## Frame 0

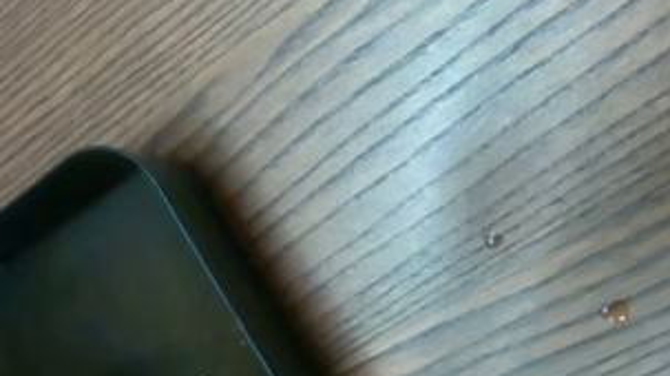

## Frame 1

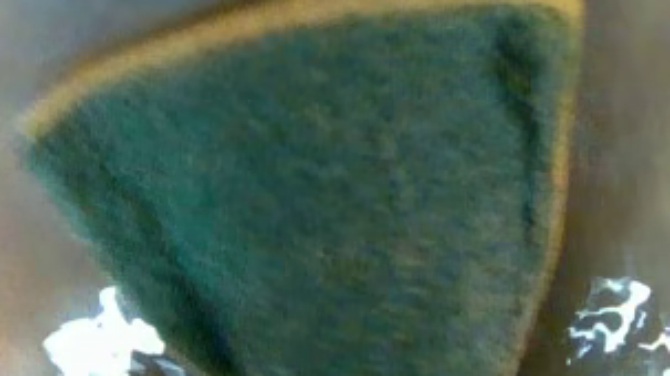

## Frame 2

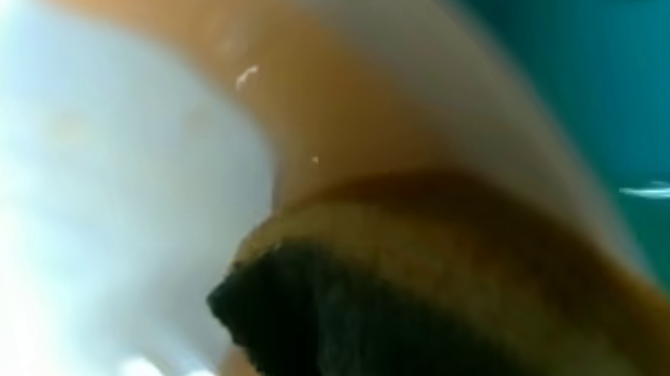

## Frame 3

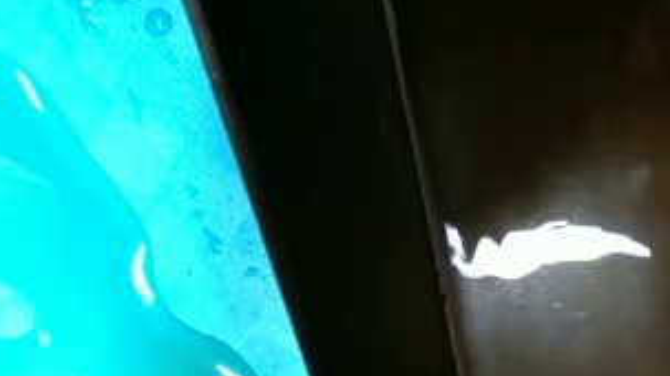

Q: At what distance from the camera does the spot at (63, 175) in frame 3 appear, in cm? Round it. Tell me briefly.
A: Approximately 11 cm.
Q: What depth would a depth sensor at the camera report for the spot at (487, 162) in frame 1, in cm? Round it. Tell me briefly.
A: Its depth is about 9 cm.
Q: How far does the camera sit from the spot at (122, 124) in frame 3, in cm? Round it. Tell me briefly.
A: Looks like 11 cm.
